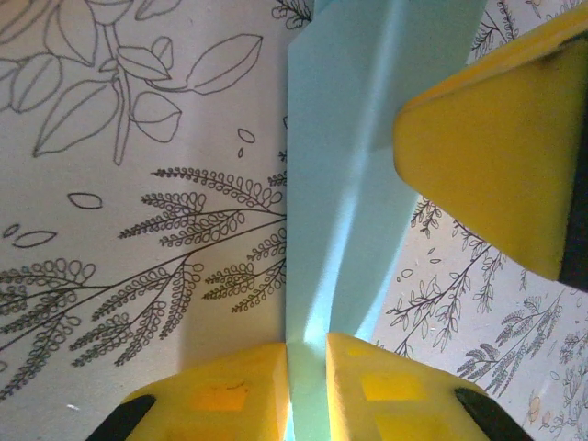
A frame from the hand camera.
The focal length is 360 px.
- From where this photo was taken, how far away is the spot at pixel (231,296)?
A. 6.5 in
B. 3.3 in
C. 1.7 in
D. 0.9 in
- B
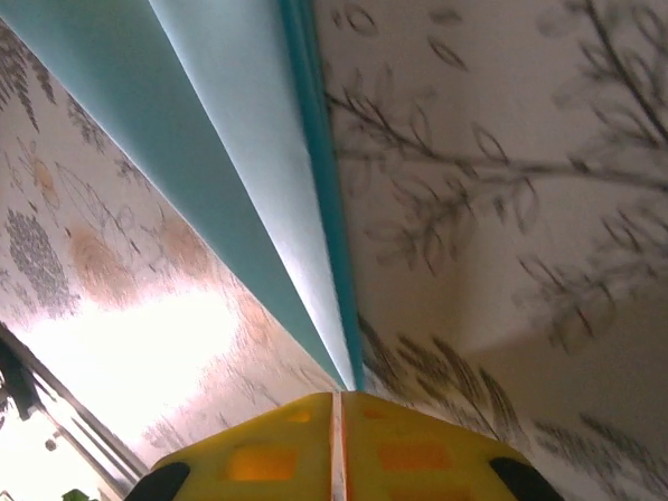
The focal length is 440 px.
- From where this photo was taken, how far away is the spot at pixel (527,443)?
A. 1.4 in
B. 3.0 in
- B
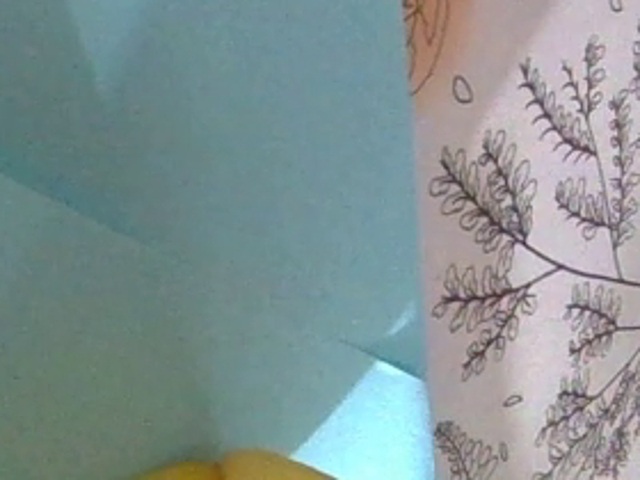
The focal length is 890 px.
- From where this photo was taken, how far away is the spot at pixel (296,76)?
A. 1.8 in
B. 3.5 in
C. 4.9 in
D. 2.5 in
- B
